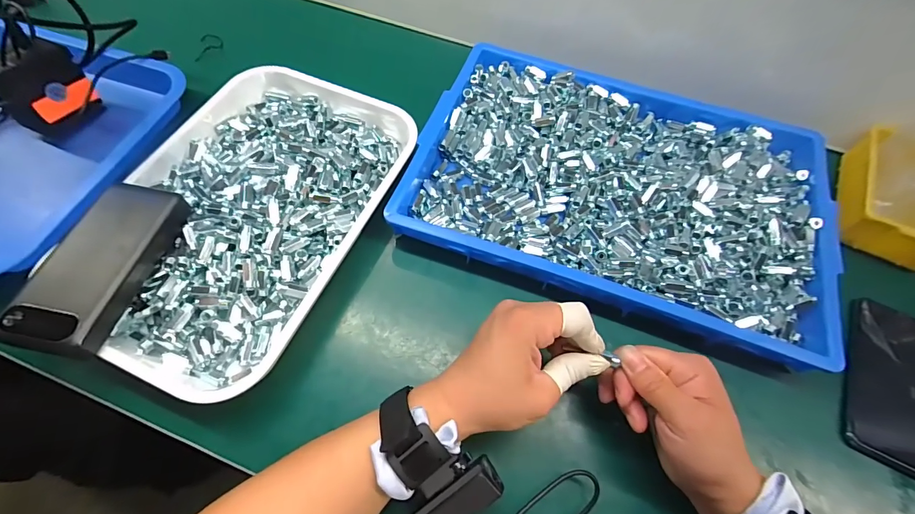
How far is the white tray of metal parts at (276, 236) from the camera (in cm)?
40.3
